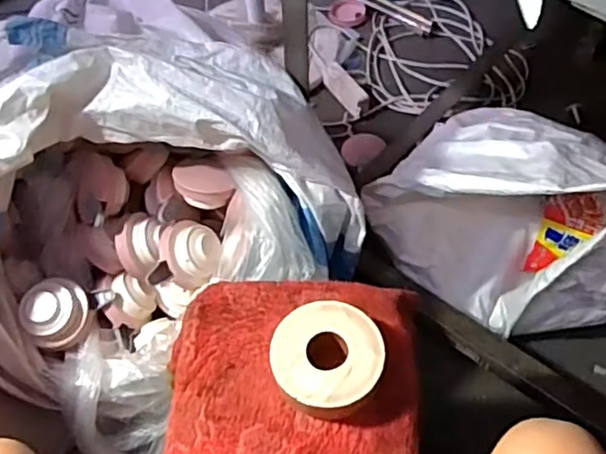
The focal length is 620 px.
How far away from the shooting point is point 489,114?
94.5cm

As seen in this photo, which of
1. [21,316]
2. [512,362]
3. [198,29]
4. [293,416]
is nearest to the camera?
[293,416]

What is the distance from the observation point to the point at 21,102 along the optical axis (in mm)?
628

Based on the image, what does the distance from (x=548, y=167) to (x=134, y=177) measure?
1.747ft

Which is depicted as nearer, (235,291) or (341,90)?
(235,291)

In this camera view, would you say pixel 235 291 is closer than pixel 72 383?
Yes

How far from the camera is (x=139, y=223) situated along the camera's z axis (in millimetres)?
757

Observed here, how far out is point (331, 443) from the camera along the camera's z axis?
52.6cm

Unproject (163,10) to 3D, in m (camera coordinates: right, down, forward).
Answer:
(-0.184, -0.284, 0.813)

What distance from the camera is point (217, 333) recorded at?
588 millimetres

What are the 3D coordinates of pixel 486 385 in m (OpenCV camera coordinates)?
(0.271, 0.236, 0.918)

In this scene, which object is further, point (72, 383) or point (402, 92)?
point (402, 92)

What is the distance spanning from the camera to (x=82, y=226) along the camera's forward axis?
787 millimetres

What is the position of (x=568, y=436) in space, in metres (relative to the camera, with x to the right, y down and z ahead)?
(0.194, 0.153, 0.452)

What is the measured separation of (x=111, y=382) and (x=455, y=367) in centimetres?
50.0

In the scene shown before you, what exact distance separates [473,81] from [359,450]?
3.167 ft

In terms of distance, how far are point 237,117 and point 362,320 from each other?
0.263 metres

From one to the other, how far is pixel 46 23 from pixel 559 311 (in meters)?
0.780

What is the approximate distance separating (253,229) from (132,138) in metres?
0.174

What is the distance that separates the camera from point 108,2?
861 mm

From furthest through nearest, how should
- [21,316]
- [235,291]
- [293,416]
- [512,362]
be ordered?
[512,362] → [21,316] → [235,291] → [293,416]

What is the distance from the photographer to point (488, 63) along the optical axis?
1307 mm

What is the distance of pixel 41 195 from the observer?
31.49 inches
